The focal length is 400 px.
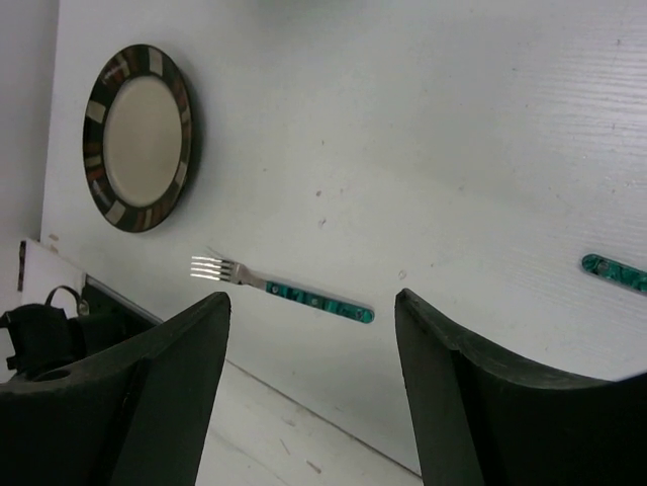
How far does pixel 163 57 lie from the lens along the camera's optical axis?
0.441m

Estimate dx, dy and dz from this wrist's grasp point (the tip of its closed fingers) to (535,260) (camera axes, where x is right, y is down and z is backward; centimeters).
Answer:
(15.3, -0.9, -13.0)

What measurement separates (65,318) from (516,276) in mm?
483

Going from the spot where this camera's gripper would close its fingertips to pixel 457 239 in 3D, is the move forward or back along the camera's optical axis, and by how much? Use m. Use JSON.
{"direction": "forward", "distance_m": 0.158}

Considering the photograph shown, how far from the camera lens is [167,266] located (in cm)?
49.1

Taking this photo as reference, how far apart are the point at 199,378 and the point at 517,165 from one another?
258mm

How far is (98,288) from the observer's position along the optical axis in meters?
0.576

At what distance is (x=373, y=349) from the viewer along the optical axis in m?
0.349

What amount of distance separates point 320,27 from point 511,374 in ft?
1.182

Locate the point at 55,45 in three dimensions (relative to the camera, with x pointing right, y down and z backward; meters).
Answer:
(-0.425, -0.315, -0.621)

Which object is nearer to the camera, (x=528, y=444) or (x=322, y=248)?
(x=528, y=444)

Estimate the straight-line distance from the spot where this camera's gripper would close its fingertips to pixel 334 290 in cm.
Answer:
22.0

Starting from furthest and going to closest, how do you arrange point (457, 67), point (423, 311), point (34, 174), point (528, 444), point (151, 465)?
point (34, 174), point (457, 67), point (423, 311), point (151, 465), point (528, 444)

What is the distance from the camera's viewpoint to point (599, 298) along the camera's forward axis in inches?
10.24

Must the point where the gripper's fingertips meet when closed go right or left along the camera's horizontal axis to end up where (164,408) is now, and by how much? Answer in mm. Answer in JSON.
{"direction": "left", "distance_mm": 31}

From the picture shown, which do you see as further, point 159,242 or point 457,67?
point 159,242

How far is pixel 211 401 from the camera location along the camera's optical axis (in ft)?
0.400

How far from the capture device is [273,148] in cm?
39.5

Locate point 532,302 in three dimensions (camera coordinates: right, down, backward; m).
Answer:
(0.147, 0.040, -0.281)

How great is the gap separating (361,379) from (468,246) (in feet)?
0.496

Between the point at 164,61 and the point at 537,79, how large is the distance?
378 millimetres

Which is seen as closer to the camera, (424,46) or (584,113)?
(584,113)

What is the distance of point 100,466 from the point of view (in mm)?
66

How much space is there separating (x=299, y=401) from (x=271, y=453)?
74 millimetres

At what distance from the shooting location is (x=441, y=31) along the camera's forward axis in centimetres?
30.3

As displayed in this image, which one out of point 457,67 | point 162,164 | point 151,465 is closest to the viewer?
point 151,465

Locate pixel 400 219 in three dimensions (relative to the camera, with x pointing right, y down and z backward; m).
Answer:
(0.062, -0.022, -0.330)
